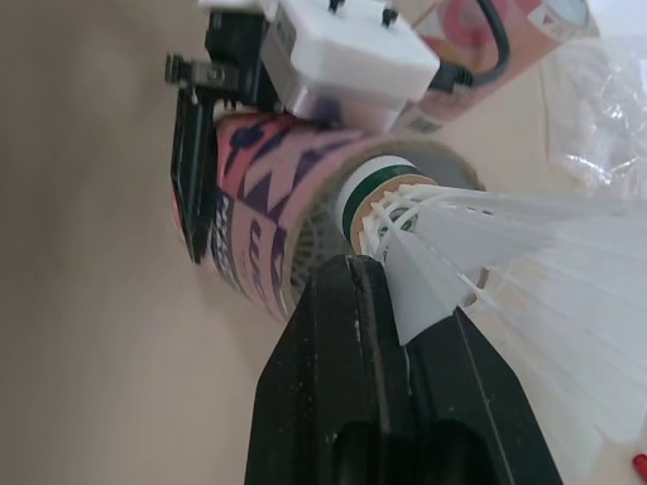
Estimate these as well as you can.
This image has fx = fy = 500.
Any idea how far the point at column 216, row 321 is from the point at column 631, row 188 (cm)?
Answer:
43.2 cm
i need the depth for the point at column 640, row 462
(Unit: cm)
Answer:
37.3 cm
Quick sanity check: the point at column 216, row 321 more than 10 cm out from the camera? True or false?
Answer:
true
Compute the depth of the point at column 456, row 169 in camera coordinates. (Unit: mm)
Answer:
142 mm
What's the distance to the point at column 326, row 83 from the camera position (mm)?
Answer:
134 mm
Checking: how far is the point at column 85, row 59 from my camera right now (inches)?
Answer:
9.1 in
